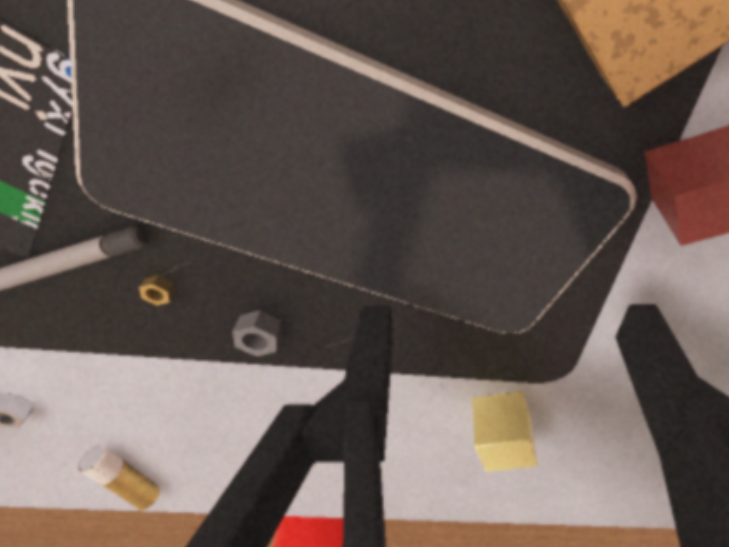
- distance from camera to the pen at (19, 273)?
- Around 18.5 centimetres.
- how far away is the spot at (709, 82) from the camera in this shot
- 10.9 centimetres.
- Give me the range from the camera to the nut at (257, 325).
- 18.9 centimetres, roughly.
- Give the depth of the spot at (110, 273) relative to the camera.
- Roughly 19.0 centimetres.
